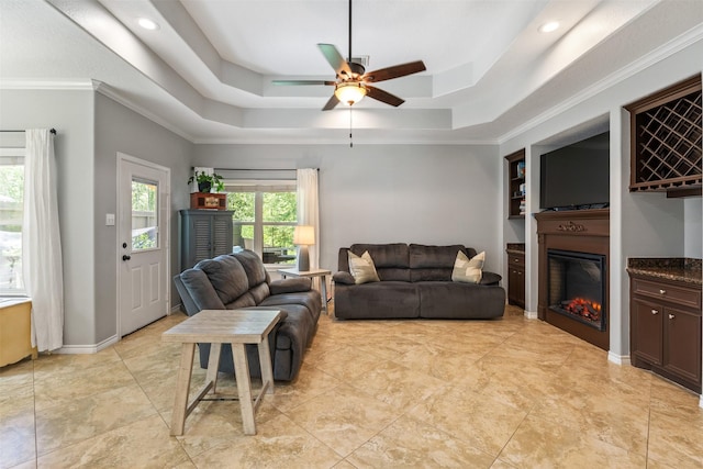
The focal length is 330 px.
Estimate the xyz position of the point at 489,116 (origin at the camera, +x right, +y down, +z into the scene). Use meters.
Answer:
(1.76, -1.50, 4.28)

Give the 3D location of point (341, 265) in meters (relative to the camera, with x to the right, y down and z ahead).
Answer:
(-0.15, 0.45, 4.94)

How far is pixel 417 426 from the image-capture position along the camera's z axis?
80.0 inches

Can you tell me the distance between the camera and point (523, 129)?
14.8 feet

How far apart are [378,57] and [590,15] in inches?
74.8

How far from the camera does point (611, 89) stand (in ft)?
9.98

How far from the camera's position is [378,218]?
5328 mm

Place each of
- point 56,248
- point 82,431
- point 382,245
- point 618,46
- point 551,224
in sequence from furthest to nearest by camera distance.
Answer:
point 382,245 → point 551,224 → point 56,248 → point 618,46 → point 82,431

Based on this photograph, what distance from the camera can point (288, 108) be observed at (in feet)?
15.0

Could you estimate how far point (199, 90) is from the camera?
396 cm

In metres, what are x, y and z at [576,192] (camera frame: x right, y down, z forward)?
(2.48, -0.46, 3.70)

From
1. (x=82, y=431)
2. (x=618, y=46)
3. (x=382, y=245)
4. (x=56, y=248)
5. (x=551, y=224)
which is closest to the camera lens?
(x=82, y=431)

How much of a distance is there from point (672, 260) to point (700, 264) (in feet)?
0.59

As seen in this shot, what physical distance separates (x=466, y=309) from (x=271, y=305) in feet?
8.09

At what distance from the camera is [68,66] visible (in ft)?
9.25

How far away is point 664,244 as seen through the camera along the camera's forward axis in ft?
9.68

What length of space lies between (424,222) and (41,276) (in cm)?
462

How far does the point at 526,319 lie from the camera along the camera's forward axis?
171 inches

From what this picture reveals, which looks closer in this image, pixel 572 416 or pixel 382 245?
pixel 572 416

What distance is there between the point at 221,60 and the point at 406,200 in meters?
3.15

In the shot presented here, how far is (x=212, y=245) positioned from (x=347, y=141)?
2530 millimetres

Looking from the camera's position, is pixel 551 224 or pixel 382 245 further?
pixel 382 245
